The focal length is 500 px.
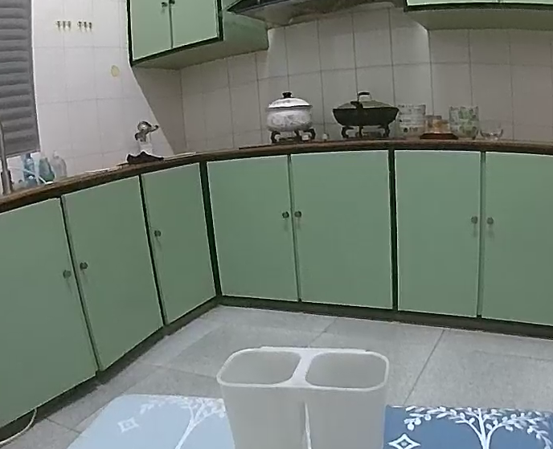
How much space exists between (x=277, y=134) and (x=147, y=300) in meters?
1.008

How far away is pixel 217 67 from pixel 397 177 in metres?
1.481

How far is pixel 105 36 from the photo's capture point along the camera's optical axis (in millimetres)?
2495

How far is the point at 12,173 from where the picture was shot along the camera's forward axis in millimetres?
2039

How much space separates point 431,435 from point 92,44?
257.4 centimetres

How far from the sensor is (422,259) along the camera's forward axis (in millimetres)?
1962

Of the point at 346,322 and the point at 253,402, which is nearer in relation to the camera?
the point at 253,402

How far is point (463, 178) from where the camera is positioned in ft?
5.950

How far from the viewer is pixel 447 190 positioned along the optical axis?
72.96 inches

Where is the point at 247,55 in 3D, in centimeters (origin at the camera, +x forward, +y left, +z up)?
(277.9, 18.2, 100.3)

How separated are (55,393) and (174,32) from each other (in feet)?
6.072

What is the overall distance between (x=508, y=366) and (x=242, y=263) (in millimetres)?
1347

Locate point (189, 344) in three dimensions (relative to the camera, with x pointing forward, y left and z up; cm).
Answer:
(207.7, 38.5, -51.0)

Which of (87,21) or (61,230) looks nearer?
(61,230)

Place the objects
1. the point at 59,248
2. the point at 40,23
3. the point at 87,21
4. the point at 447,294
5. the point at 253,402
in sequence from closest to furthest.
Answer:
the point at 253,402
the point at 59,248
the point at 447,294
the point at 40,23
the point at 87,21

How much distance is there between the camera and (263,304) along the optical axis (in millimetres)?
2415

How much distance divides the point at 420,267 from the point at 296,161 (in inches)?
27.54

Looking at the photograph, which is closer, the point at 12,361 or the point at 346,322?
the point at 12,361

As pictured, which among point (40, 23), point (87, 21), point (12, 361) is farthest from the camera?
point (87, 21)

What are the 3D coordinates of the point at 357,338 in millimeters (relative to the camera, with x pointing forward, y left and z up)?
(1953, -329, -463)

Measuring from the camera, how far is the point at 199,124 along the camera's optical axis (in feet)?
9.933

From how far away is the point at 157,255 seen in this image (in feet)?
6.988

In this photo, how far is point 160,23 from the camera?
8.184 feet
